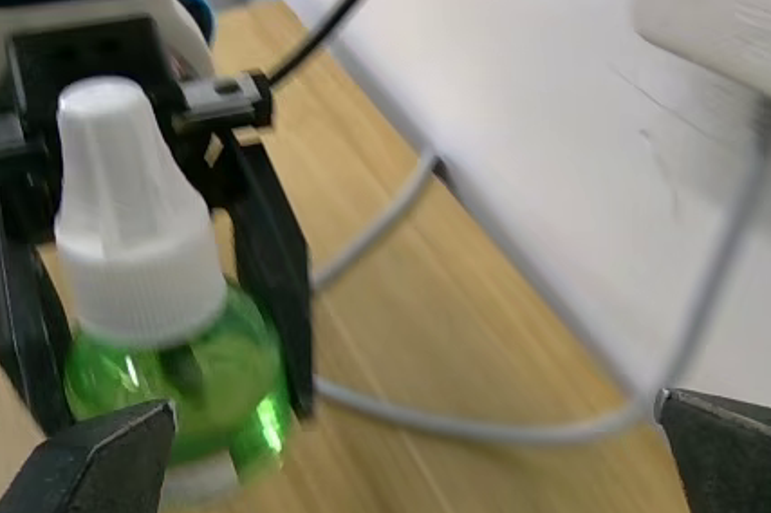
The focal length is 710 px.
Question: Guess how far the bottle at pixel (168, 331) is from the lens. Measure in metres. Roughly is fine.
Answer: Around 0.13 metres.

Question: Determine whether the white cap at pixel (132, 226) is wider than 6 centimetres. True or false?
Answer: False.

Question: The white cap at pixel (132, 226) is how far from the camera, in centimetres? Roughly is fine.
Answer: Around 12 centimetres.

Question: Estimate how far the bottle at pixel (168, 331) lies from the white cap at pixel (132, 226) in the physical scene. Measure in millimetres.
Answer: Around 21 millimetres.

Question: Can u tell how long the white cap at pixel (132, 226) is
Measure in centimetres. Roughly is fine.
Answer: Around 5 centimetres.

